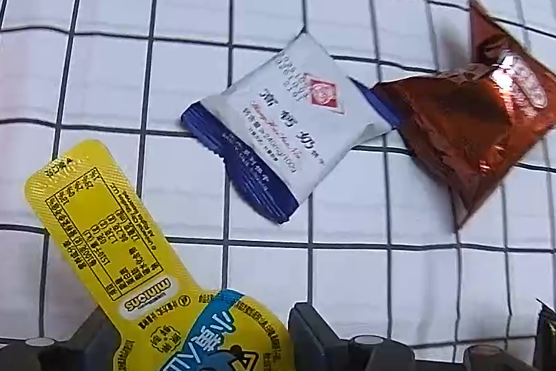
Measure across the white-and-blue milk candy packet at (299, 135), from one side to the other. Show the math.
Physical size ≈ 6.2 cm
Opposite edges: (247, 74), (331, 172)
Size in the image = √((331 - 247)² + (172 - 74)²) = 129 px
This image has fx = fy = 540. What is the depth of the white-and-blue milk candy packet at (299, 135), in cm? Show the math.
Distance from the camera = focal length × physical size / size in the image = 540 × 6.2 / 129 = 26.0 cm
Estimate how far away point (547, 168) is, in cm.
27.3
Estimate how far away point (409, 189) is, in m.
0.255
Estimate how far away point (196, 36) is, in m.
0.257
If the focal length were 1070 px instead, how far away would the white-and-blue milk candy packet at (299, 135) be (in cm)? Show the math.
Distance from the camera = focal length × physical size / size in the image = 1070 × 6.2 / 129 = 51.4 cm
